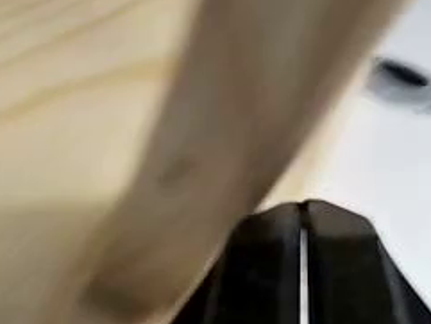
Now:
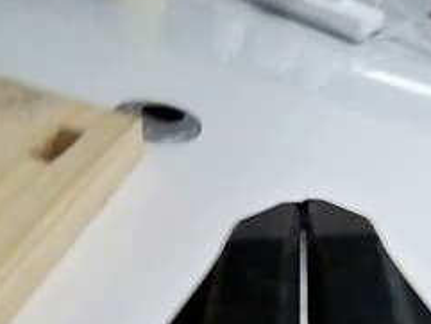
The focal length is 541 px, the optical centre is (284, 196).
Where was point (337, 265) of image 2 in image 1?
on the gripper
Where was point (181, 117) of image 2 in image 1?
[424, 83]
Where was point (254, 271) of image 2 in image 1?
on the gripper
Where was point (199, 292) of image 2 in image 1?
on the gripper
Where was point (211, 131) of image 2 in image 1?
out of view
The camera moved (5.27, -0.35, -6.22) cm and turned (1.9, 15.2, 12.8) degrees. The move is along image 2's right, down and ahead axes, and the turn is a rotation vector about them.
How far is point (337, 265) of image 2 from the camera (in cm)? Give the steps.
Match in image 1: it moves with the camera, so can't triangulate
Depth by eye ≈ 7.5 cm
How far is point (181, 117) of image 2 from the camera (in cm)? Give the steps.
Match in image 1: (424, 83)
Lens distortion: small
With the camera's turn undone = (424, 83) rotated by (-1.9, -15.2, -12.8) degrees = (253, 93)
Parallax in x = 253 − 181 = 72 px
Pixels from centre = 253 − 284 = -31 px
Depth = (focal length × move right − pixels from centre × move ahead) ÷ parallax = (541 × 5.27 − (-31) × (-6.22)) ÷ 72 = (2851.07 − 192.82) ÷ 72 = 2658.25 ÷ 72 = 36.9 cm
